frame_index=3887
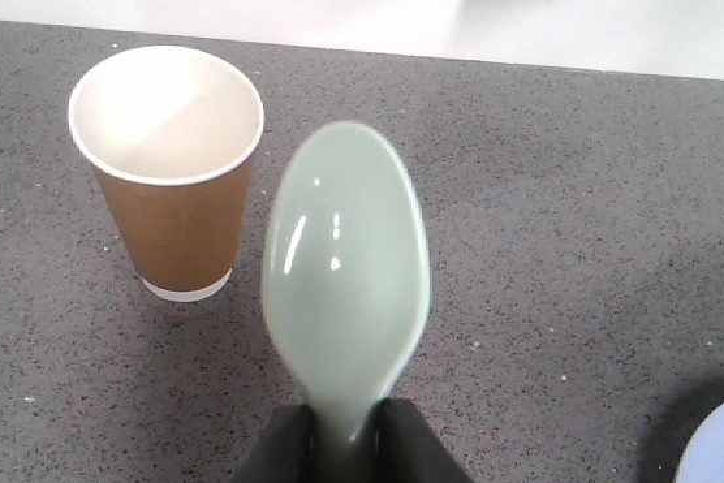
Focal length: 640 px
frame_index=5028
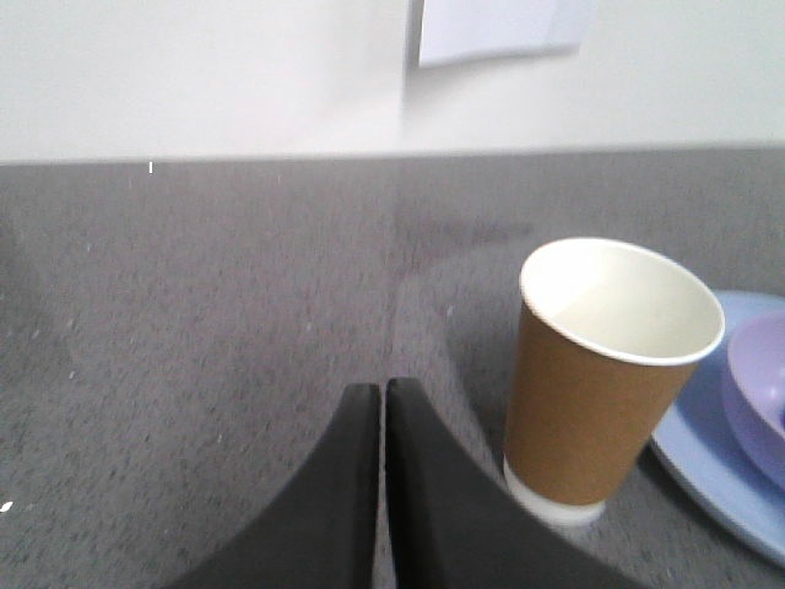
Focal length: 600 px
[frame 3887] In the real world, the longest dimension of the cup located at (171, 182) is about 125 mm.
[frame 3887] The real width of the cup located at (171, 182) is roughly 84 mm.
